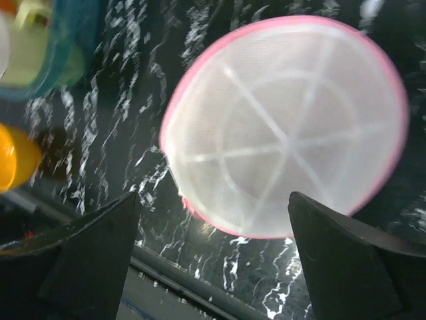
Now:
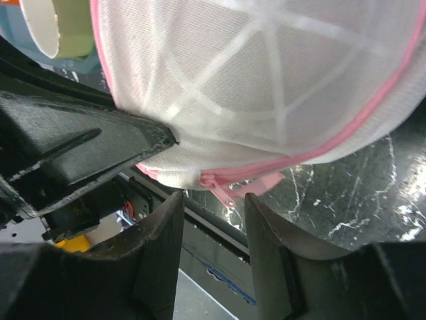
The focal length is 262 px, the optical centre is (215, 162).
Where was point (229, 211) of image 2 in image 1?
hidden
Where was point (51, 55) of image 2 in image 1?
out of view
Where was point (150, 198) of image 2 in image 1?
[56, 226]
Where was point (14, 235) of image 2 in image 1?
out of view
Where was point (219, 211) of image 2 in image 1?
hidden
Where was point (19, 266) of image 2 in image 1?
on the gripper
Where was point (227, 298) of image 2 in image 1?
out of view
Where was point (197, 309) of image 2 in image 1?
out of view
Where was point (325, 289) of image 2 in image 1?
on the gripper
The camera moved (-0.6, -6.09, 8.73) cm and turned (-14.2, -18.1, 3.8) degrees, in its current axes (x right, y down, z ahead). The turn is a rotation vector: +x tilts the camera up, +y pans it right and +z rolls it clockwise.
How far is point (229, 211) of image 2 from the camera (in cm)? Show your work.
In image 1: hidden, so can't triangulate
Depth ≈ 33.6 cm
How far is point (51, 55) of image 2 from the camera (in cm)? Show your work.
In image 1: out of view, so can't triangulate
Depth ≈ 26.4 cm
